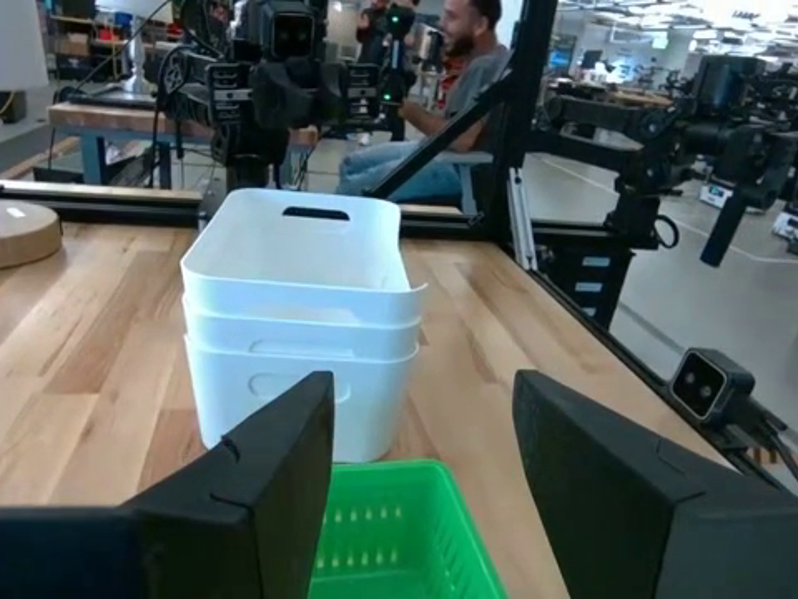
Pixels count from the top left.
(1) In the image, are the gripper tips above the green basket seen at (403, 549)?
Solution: yes
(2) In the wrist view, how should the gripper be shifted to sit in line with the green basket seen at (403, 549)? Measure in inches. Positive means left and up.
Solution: [0.0, -5.6]
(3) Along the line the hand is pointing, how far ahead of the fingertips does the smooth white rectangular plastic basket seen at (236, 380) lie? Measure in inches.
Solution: 6.8
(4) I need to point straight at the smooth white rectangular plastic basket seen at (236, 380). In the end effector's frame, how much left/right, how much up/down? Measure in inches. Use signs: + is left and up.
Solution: [3.7, -3.5]
